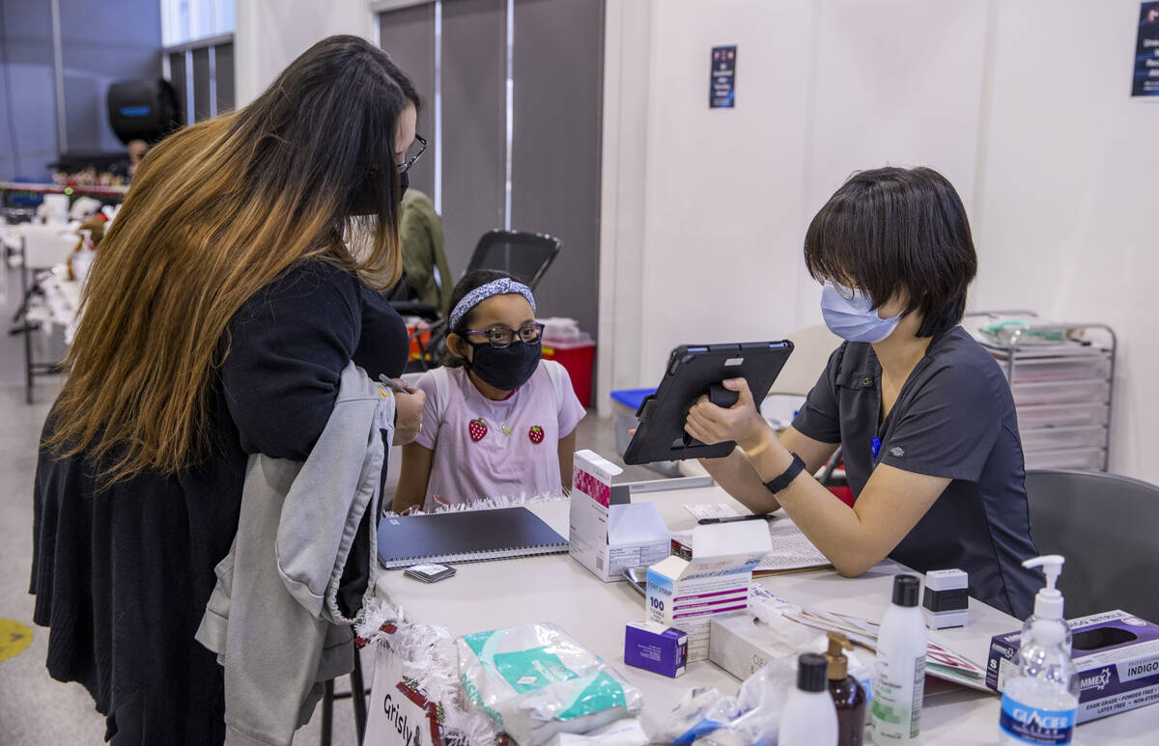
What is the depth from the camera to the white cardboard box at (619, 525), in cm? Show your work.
Edges: (602, 457), (603, 581)
Real span across the line of sight: about 20.9 cm
Apparent span = sqrt((603 - 602)^2 + (581 - 457)^2) = 124 px
Focal length: about 950 px
Distance from the camera = focal length * real span / apparent span = 950 * 20.9 / 124 = 160.1 cm
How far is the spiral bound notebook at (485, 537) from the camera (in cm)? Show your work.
Edges: (377, 554), (567, 540)
Real span across the line of sight: about 35.1 cm
Apparent span = sqrt((567 - 377)^2 + (554 - 540)^2) = 191 px
Distance from the camera = focal length * real span / apparent span = 950 * 35.1 / 191 = 174.6 cm
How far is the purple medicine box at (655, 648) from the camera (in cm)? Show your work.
Edges: (624, 648), (687, 648)
Real span across the line of sight: about 8.5 cm
Apparent span = 687 - 624 = 63 px
Distance from the camera = focal length * real span / apparent span = 950 * 8.5 / 63 = 128.2 cm
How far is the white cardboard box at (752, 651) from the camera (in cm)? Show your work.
Edges: (710, 621), (795, 651)
Real span across the line of sight: about 11.9 cm
Apparent span = sqrt((795 - 710)^2 + (651 - 621)^2) = 90 px
Distance from the camera = focal length * real span / apparent span = 950 * 11.9 / 90 = 125.6 cm
